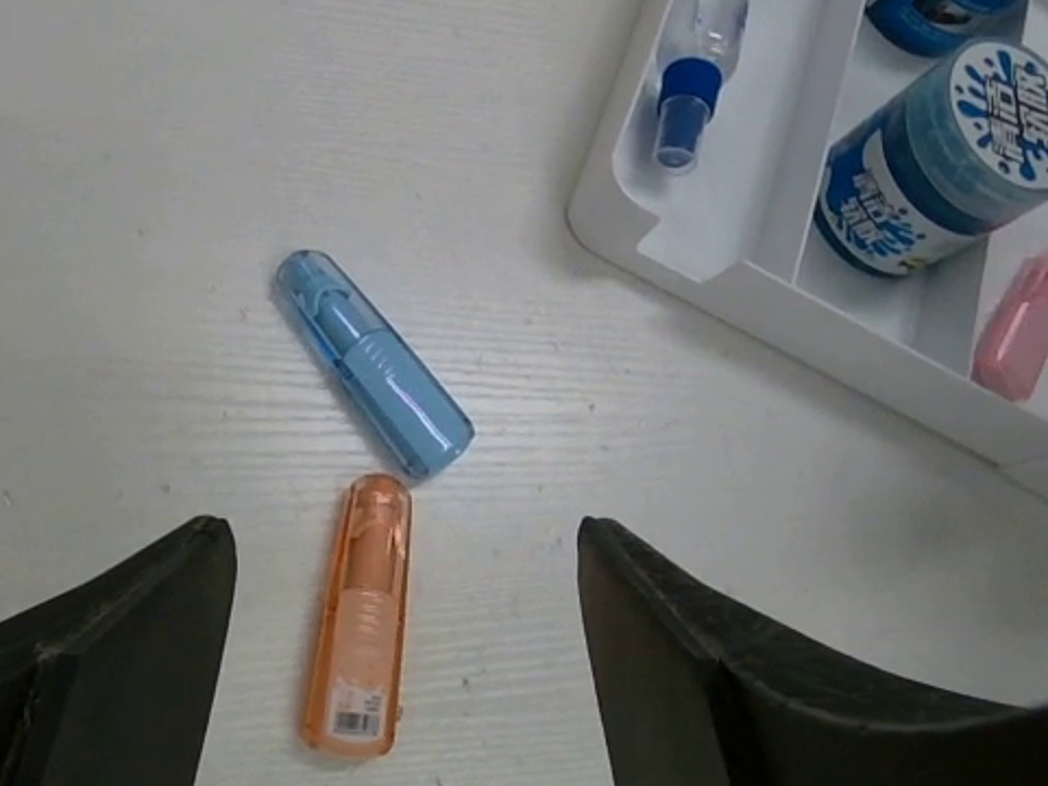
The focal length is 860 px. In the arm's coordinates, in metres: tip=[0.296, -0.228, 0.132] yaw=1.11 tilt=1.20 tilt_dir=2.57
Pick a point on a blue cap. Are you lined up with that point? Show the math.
Blue cap: pixel (689, 86)
Going straight down, the gripper lands at: (303, 603)
Offset right in the picture ≈ 0.133 m
Offset up in the picture ≈ 0.193 m
Picture right, in the arm's axes = (cos(yaw), sin(yaw)) = (cos(1.11), sin(1.11)) = (0.445, 0.896)
Picture up, in the arm's axes = (-sin(yaw), cos(yaw)) = (-0.896, 0.445)
Move = offset right · picture right + offset up · picture up = 0.133 · (0.445, 0.896) + 0.193 · (-0.896, 0.445) = (-0.114, 0.205) m
Target = tip + move = (0.296, -0.228) + (-0.114, 0.205) = (0.182, -0.023) m
Length of the move = √((-0.114)² + 0.205²) = 0.235 m
Lined up (within 0.02 m)? 0.235 ≥ 0.02, so no
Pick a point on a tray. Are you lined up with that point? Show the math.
Tray: pixel (691, 234)
Going straight down, the gripper lands at: (303, 603)
Offset right in the picture ≈ 0.144 m
Offset up in the picture ≈ 0.145 m
Picture right, in the arm's axes = (cos(yaw), sin(yaw)) = (cos(1.11), sin(1.11)) = (0.445, 0.896)
Picture up, in the arm's axes = (-sin(yaw), cos(yaw)) = (-0.896, 0.445)
Move = offset right · picture right + offset up · picture up = 0.144 · (0.445, 0.896) + 0.145 · (-0.896, 0.445) = (-0.066, 0.194) m
Target = tip + move = (0.296, -0.228) + (-0.066, 0.194) = (0.230, -0.034) m
Length of the move = √((-0.066)² + 0.194²) = 0.205 m
Lined up (within 0.02 m)? 0.205 ≥ 0.02, so no
